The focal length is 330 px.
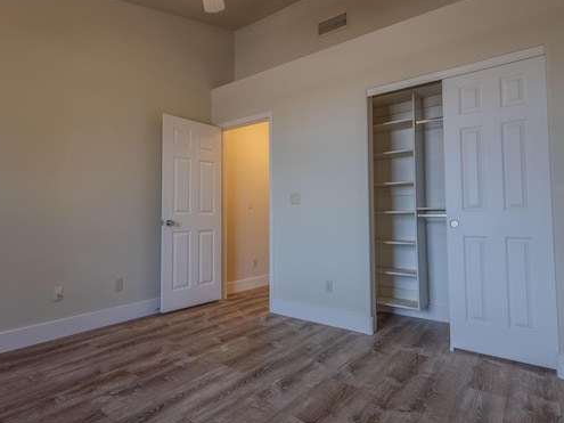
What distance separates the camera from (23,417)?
67.6 inches

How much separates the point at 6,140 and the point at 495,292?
154 inches

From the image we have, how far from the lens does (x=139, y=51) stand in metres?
3.52

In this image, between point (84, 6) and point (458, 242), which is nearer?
point (458, 242)

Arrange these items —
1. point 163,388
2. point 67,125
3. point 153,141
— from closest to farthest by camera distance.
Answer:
1. point 163,388
2. point 67,125
3. point 153,141

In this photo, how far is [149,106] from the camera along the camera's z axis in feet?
11.7

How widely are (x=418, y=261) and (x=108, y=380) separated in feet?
8.74

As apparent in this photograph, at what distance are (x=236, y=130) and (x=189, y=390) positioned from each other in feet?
11.3

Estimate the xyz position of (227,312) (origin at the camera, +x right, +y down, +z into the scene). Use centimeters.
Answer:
(-59, 109, 356)

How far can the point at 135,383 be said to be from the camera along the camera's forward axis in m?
2.06

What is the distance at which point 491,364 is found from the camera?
2.31 metres

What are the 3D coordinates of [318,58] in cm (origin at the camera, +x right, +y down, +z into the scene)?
(35, -148, 325)

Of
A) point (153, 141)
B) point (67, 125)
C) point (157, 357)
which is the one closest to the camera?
point (157, 357)

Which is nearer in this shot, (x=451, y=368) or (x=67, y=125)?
(x=451, y=368)

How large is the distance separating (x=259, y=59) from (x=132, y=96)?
5.62 ft

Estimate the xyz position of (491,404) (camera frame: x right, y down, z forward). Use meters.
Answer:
(1.14, 1.05, 1.84)

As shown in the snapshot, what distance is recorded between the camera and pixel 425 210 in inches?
129

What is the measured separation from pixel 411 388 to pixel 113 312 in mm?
2725

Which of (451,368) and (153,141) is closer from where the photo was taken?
(451,368)

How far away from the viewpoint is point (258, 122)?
3790 mm

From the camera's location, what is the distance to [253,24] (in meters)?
4.35

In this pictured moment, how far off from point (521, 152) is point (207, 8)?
8.49ft

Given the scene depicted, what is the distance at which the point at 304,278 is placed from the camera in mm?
3331
